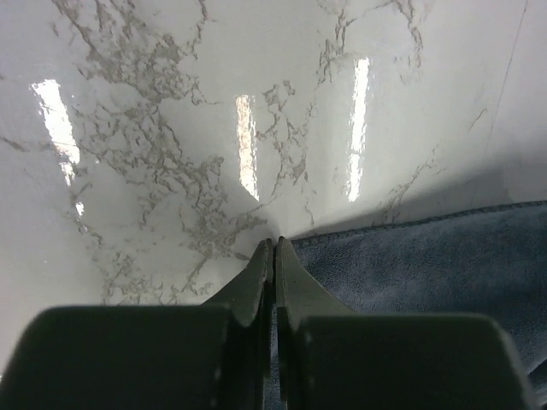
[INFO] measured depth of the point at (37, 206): 0.110 meters
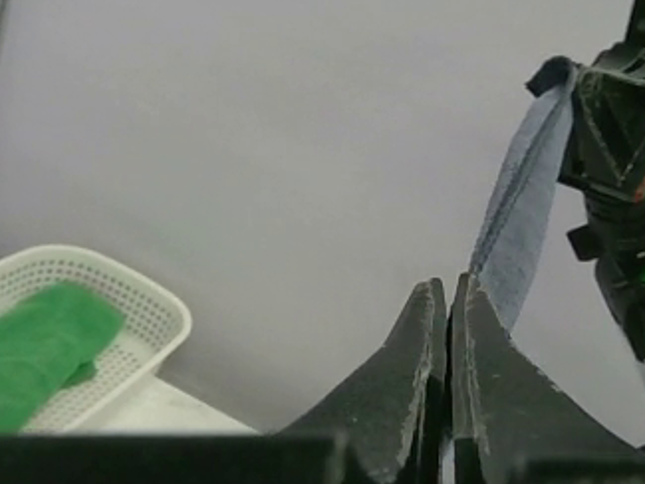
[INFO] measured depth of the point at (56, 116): 1.072 meters
